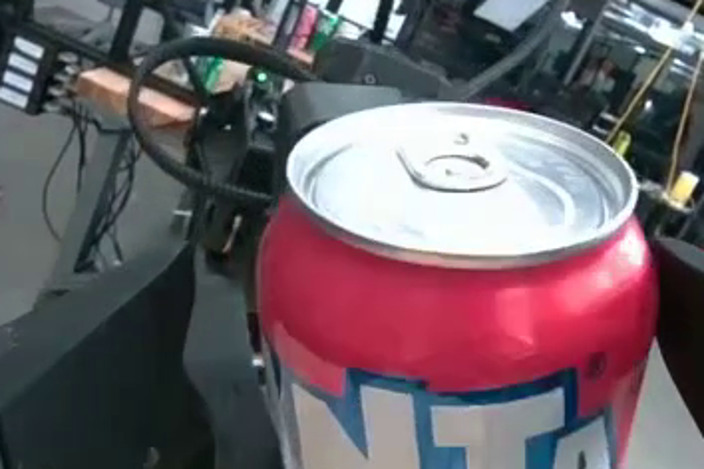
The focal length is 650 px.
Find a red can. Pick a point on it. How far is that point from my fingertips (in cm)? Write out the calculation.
Where the fingertips would meet: at (431, 274), depth ≈ 10.9 cm
Red can: at (460, 279), depth ≈ 8.2 cm
Ahead = object depth - fingertip depth = 8.2 - 10.9 = -2.7 cm
Right of the fingertips ≈ 0.1 cm
Down from the fingertips ≈ -0.4 cm
Distance = √(ahead² + right² + down²) = √((-2.7)² + 0.1² + (-0.4)²) = 2.7 cm
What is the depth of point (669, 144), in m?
3.868
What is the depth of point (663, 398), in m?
2.981
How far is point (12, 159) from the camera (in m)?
2.704
